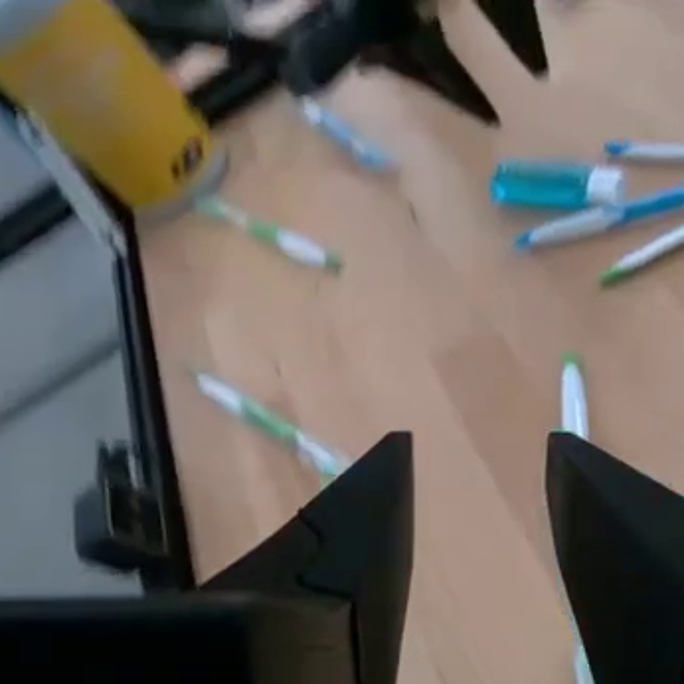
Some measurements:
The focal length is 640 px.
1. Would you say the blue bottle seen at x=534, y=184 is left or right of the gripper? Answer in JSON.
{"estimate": "right"}
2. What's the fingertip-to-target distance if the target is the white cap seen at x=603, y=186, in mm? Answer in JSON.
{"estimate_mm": 336}
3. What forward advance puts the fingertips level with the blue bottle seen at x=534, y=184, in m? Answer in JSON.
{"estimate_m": 0.348}
